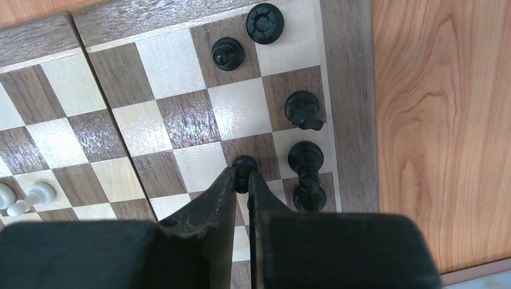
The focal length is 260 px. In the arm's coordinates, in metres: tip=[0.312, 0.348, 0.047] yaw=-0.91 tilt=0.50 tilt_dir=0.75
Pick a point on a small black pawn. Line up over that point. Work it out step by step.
Small black pawn: at (228, 49)
Going straight down, the gripper lands at: (243, 169)
Offset right in the image ≈ -0.006 m
Offset up in the image ≈ 0.068 m
Image right, in the arm's axes = (cos(yaw), sin(yaw)) = (cos(-0.91), sin(-0.91)) = (0.614, -0.790)
Image up, in the arm's axes = (-sin(yaw), cos(yaw)) = (0.790, 0.614)
Move = offset right · image right + offset up · image up = -0.006 · (0.614, -0.790) + 0.068 · (0.790, 0.614) = (0.050, 0.046) m
Goal = tip + move = (0.312, 0.348) + (0.050, 0.046) = (0.362, 0.394) m
Length of the move = √(0.050² + 0.046²) = 0.068 m
Lined up before the move (within 0.02 m)? 0.068 ≥ 0.02, so no
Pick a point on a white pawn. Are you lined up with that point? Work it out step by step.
White pawn: at (41, 192)
Going straight down, the gripper lands at: (243, 169)
Offset right in the image ≈ -0.134 m
Offset up in the image ≈ -0.020 m
Image right, in the arm's axes = (cos(yaw), sin(yaw)) = (cos(-0.91), sin(-0.91)) = (0.614, -0.790)
Image up, in the arm's axes = (-sin(yaw), cos(yaw)) = (0.790, 0.614)
Move = offset right · image right + offset up · image up = -0.134 · (0.614, -0.790) + (-0.020) · (0.790, 0.614) = (-0.098, 0.094) m
Goal = tip + move = (0.312, 0.348) + (-0.098, 0.094) = (0.214, 0.442) m
Length of the move = √((-0.098)² + 0.094²) = 0.136 m
Lined up (within 0.02 m)? 0.136 ≥ 0.02, so no
